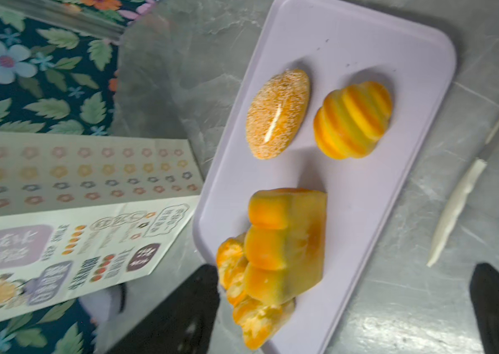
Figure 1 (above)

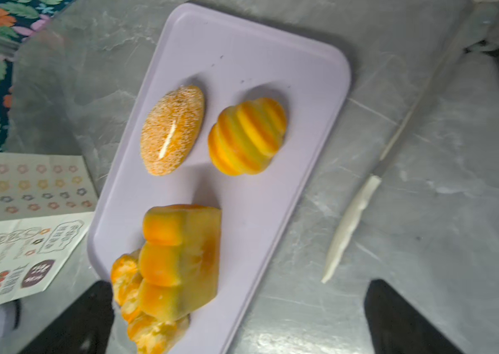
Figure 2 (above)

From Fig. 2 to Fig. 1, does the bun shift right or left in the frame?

Right.

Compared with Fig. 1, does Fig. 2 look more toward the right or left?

Right.

